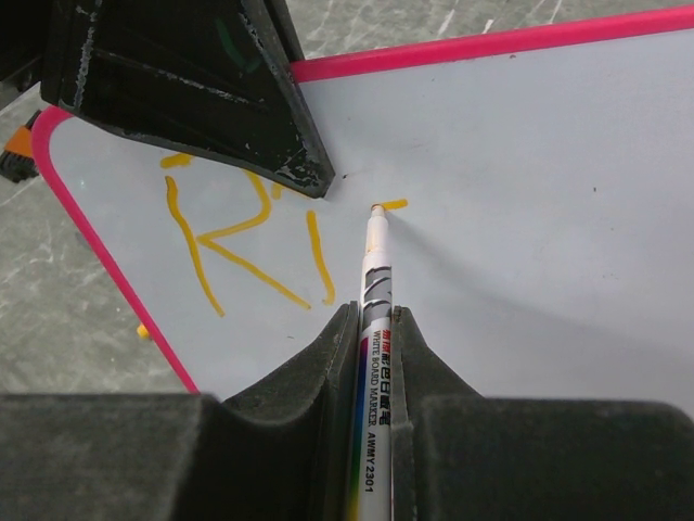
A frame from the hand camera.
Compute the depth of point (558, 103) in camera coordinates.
Roughly 14.6cm.

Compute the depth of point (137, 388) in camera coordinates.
Roughly 42.0cm.

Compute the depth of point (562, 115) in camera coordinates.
Roughly 14.8cm.

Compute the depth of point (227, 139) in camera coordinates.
Roughly 15.7cm.

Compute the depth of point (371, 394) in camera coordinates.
Roughly 11.2cm.

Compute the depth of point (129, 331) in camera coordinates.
Roughly 43.7cm.

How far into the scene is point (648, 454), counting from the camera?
It's about 2.9cm away.

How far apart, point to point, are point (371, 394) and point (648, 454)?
Close to 8.6cm.

